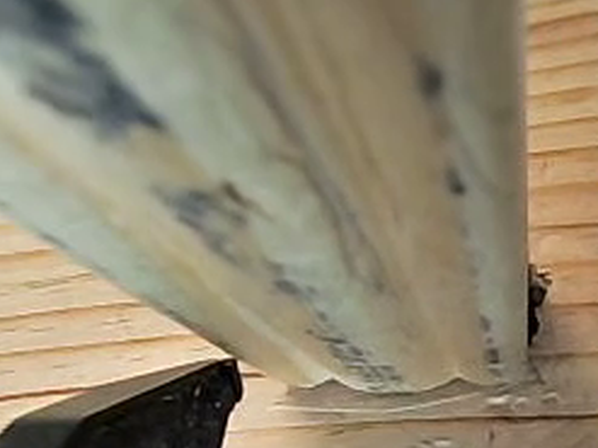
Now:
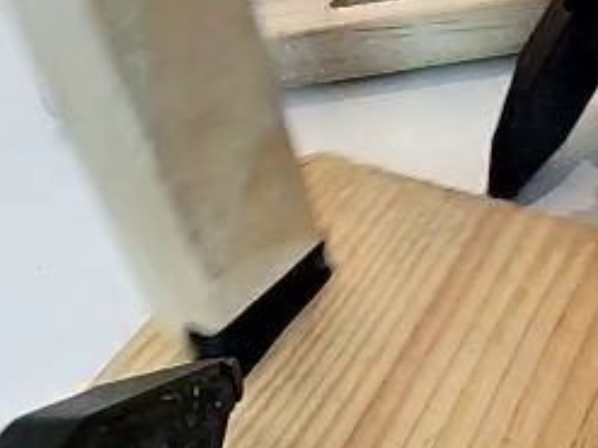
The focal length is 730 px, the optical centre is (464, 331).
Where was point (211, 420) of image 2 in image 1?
on the gripper
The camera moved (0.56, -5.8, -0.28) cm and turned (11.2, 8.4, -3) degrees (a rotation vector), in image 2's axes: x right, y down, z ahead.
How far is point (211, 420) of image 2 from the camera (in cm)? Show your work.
In image 1: it moves with the camera, so can't triangulate
Estimated depth ≈ 9.4 cm
